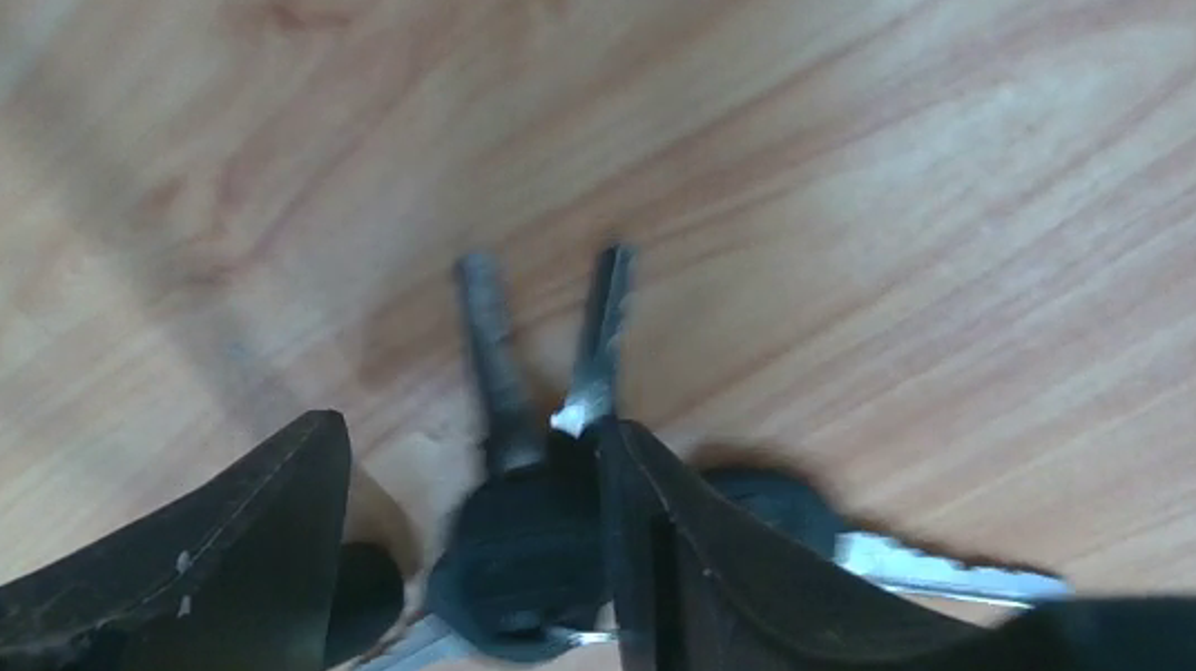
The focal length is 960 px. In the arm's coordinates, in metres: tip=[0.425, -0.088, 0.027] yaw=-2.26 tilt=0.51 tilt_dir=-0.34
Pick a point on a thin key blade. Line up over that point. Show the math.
Thin key blade: at (596, 357)
Spot straight below the gripper: (488, 406)
Gap right in the image ≈ 0.019 m
Gap up in the image ≈ 0.010 m
Image right, in the arm's axes = (cos(yaw), sin(yaw)) = (cos(-2.26), sin(-2.26)) = (-0.636, -0.772)
Image up, in the arm's axes = (-sin(yaw), cos(yaw)) = (0.772, -0.636)
Move = gap right × image right + gap up × image up = 0.019 × (-0.636, -0.772) + 0.010 × (0.772, -0.636) = (-0.004, -0.021) m
Goal = tip + move = (0.425, -0.088) + (-0.004, -0.021) = (0.421, -0.109) m
Distance to move = √((-0.004)² + (-0.021)²) = 0.021 m
Already lined up (within 0.02 m)? 0.021 ≥ 0.02, so no
